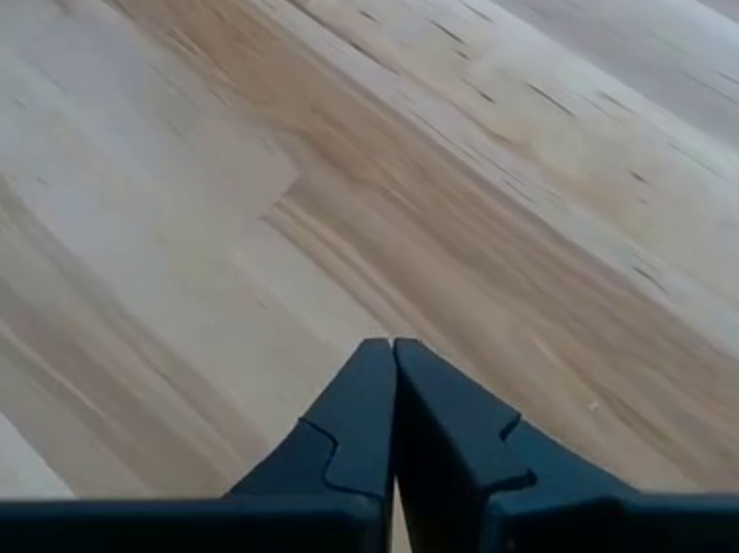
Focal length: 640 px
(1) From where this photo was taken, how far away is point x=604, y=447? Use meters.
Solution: 0.195
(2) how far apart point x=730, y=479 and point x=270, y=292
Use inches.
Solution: 5.9
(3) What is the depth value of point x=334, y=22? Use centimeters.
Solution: 23.8
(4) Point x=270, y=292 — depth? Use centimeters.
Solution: 21.2
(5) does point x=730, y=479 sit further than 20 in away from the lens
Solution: No.
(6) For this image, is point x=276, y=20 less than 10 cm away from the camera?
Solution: No.
